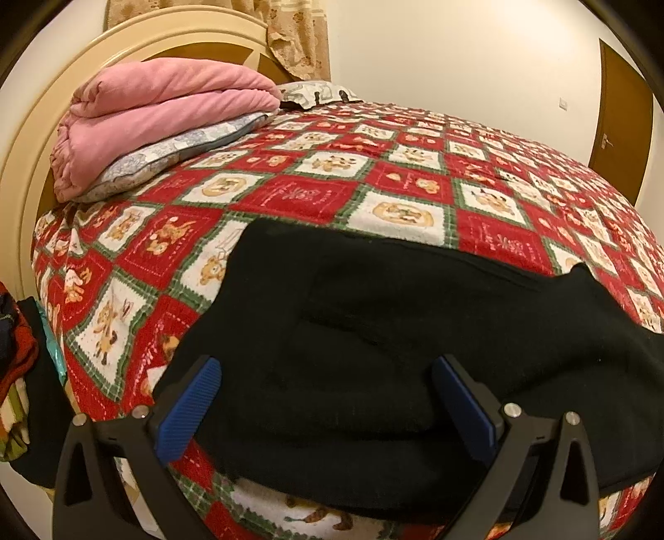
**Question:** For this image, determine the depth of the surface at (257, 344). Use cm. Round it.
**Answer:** 11 centimeters

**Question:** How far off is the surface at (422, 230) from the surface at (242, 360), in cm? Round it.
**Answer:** 15 centimeters

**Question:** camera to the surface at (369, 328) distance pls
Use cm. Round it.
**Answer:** 12 centimeters

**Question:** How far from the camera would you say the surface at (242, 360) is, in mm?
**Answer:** 109 millimeters

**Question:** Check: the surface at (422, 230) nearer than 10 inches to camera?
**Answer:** yes

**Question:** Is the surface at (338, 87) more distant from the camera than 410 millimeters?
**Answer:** yes

